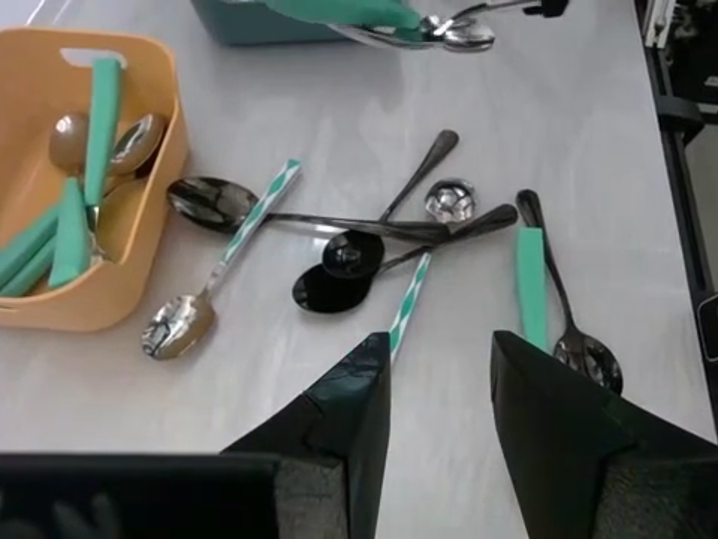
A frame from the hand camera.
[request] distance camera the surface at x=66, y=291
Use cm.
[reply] 26 cm
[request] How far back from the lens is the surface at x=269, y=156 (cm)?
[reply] 40 cm
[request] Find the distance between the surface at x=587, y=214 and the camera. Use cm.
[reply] 36 cm
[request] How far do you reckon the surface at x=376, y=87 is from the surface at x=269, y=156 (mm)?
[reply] 118 mm
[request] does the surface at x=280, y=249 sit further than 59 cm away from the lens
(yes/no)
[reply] No
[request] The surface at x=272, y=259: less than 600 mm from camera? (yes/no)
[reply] Yes
